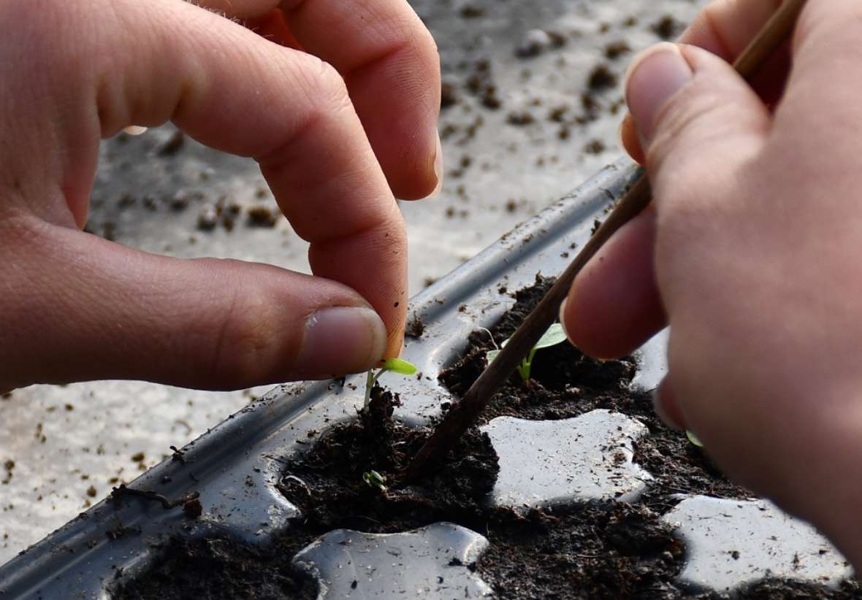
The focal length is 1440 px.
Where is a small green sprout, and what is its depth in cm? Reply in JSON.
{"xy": [542, 342], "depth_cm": 29.9}
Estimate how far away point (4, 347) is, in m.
0.24
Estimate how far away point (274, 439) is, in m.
0.29
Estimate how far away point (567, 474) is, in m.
0.28
